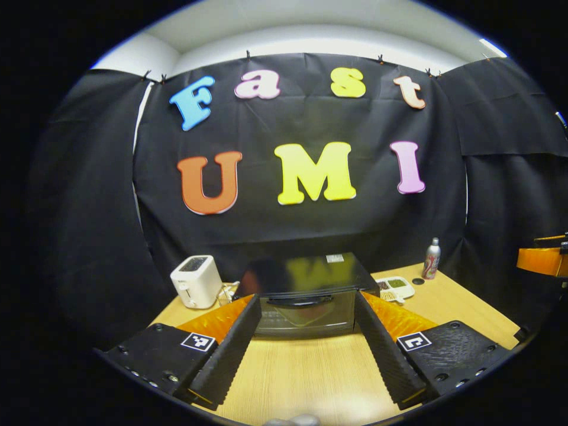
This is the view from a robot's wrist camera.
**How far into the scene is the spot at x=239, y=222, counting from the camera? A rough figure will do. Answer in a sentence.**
I'd say 31 in.

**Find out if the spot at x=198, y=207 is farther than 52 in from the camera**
no

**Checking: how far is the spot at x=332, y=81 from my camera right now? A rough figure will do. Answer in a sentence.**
I'd say 28 in.

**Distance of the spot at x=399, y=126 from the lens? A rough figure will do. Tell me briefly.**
28 in.

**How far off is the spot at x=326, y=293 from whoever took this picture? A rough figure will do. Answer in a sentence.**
Its depth is about 13 in.

